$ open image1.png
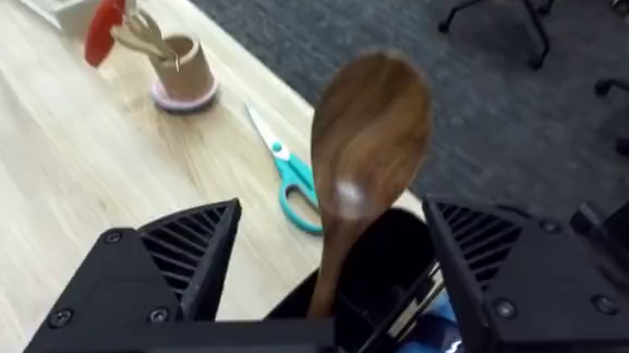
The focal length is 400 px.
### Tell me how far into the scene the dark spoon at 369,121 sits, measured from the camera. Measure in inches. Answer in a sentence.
By my estimate, the dark spoon at 369,121 is 9.1 inches from the camera.

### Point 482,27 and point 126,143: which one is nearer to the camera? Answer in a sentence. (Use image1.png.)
From the camera's viewpoint, the closer of point 482,27 and point 126,143 is point 126,143.

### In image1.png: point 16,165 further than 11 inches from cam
yes

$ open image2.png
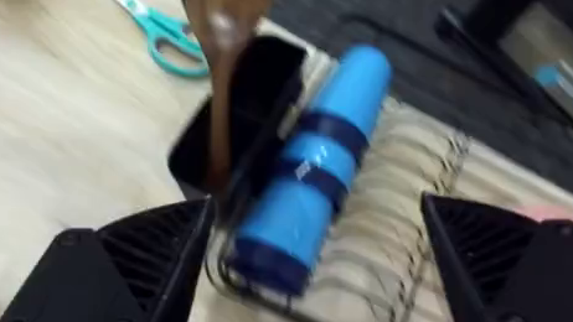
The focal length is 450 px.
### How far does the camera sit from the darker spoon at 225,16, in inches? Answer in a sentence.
Seen from the camera, the darker spoon at 225,16 lies at a depth of 13.1 inches.

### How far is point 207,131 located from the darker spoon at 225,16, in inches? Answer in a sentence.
Point 207,131 and the darker spoon at 225,16 sit about 3.6 inches from each other.

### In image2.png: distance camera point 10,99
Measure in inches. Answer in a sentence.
The estimated depth of point 10,99 from the camera is 18.2 inches.

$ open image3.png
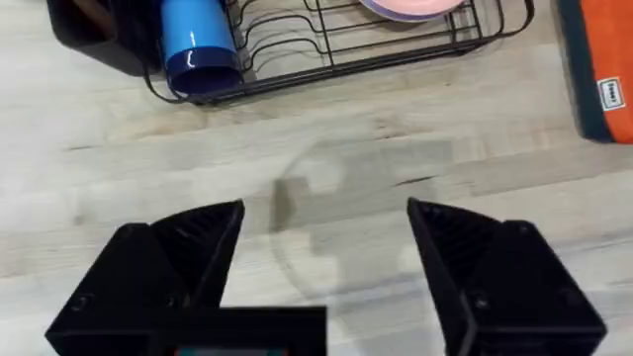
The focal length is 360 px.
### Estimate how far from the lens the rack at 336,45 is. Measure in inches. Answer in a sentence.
The rack at 336,45 is at a depth of 17.8 inches.

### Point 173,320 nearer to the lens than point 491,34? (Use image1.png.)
yes

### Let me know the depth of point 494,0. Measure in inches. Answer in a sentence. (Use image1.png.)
The camera is separated from point 494,0 by 93.7 inches.

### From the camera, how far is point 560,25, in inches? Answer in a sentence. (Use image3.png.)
Point 560,25 is at a depth of 18.5 inches.

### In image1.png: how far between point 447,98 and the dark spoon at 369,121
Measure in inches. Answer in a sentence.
The direct distance between point 447,98 and the dark spoon at 369,121 works out to 68.6 inches.

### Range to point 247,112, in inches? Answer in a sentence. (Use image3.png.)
The distance from the camera to point 247,112 is 17.4 inches.

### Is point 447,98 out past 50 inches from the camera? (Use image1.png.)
yes

